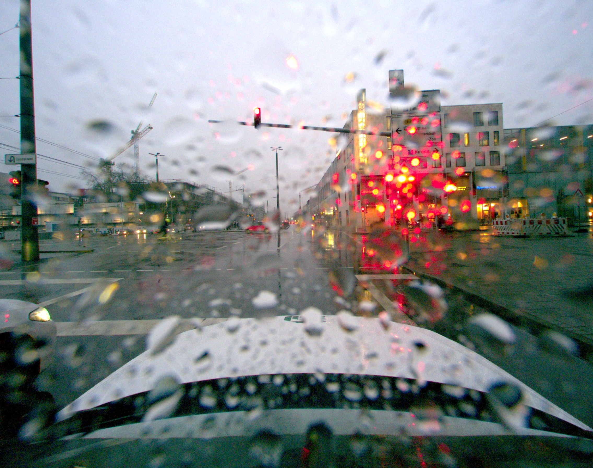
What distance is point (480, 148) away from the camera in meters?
9.39

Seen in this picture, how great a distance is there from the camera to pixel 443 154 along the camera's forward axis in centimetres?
999

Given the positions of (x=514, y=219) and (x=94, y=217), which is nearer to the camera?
(x=514, y=219)

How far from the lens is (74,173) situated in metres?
11.0

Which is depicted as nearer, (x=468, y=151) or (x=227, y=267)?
(x=227, y=267)

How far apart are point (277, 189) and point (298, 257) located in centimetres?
3649

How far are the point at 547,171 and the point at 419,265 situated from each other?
192ft

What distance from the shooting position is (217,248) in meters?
14.1

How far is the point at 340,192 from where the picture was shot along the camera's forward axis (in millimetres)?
59015

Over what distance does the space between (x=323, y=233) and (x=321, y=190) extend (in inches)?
374

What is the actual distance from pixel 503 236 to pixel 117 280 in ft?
66.4

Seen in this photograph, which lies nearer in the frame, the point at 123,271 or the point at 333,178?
the point at 123,271

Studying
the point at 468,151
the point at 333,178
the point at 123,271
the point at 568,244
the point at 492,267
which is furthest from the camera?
the point at 333,178

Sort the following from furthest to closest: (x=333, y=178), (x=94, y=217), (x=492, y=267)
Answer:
(x=94, y=217) > (x=333, y=178) > (x=492, y=267)

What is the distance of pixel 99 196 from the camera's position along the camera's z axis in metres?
74.1

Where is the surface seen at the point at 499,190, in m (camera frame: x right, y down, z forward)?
(20.05, -4.24, 24.36)

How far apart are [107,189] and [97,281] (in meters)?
92.8

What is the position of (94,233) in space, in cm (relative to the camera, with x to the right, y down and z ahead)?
(-5143, -30, 6570)

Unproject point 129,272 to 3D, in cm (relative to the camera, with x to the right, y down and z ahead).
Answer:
(-503, 113, 782)

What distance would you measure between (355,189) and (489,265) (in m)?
38.8

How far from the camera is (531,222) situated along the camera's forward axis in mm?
14614

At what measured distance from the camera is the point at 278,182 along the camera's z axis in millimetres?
45519

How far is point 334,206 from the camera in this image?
56304 mm
